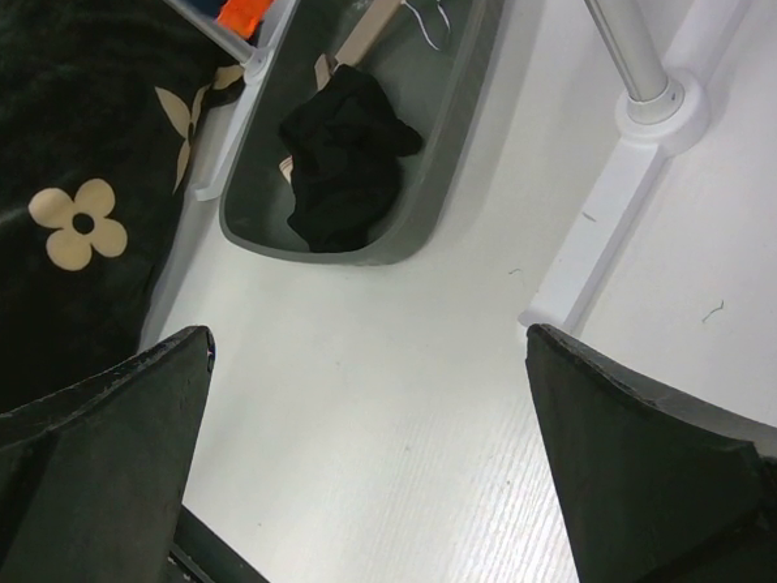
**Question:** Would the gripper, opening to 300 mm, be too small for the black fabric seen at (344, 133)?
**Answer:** no

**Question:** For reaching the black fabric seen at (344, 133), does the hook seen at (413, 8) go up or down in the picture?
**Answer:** down

